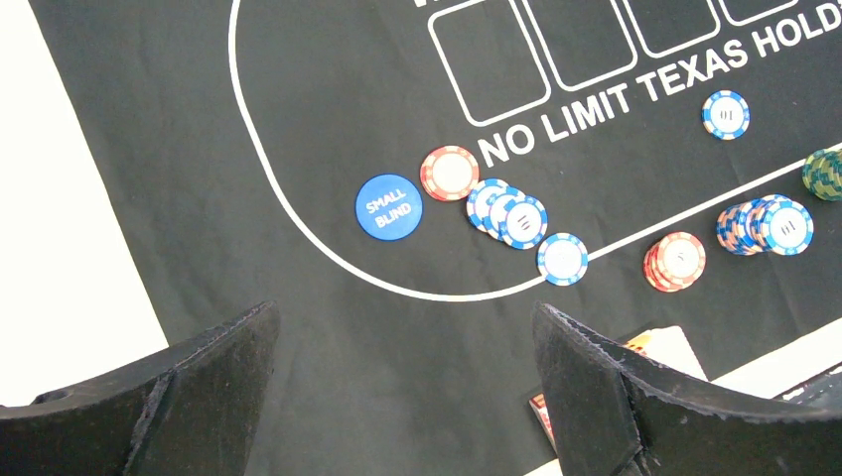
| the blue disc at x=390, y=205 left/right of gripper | Left. |
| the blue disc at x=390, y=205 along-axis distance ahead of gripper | 0.147 m. |
